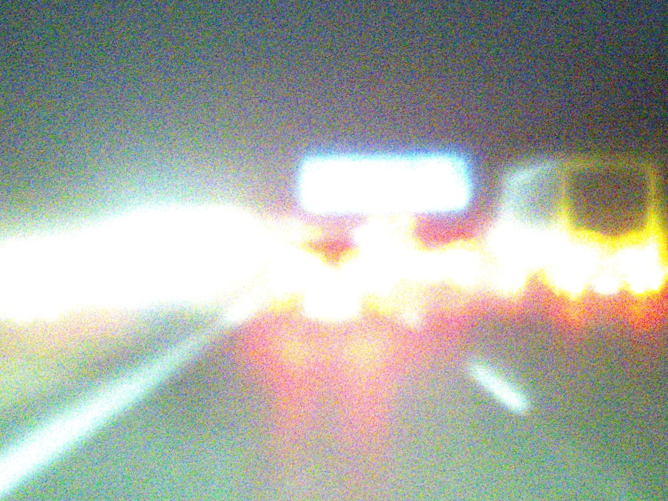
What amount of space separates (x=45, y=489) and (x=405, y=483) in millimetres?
2252

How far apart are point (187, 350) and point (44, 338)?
693 centimetres

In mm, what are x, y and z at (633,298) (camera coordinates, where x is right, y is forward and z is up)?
(7936, 47641, -1271)

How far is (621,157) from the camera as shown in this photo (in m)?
47.6

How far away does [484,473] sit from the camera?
477 inches

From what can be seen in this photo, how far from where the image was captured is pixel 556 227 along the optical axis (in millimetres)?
47757

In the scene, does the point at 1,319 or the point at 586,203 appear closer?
the point at 1,319

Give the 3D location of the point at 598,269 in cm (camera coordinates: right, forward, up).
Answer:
(698, 4758, -50)

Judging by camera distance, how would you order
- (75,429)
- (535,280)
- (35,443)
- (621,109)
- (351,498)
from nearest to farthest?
(351,498) → (35,443) → (75,429) → (621,109) → (535,280)

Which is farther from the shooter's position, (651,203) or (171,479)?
(651,203)

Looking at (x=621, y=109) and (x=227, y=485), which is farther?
(x=621, y=109)

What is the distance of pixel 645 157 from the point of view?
156 ft

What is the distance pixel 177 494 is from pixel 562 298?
37.5m

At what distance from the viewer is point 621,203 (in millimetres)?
47606

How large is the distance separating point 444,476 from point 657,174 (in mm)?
36706

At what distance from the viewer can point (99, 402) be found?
16.7 metres

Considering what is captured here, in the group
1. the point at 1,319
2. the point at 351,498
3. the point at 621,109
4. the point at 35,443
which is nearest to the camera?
the point at 351,498

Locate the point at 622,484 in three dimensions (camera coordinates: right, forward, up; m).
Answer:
(1.84, 11.46, -1.48)

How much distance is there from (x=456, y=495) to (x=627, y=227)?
37.0 meters

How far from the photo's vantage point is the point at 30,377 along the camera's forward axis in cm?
1774

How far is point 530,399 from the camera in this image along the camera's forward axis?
17.7m

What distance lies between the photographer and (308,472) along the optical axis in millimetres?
11965

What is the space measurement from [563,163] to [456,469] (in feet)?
119
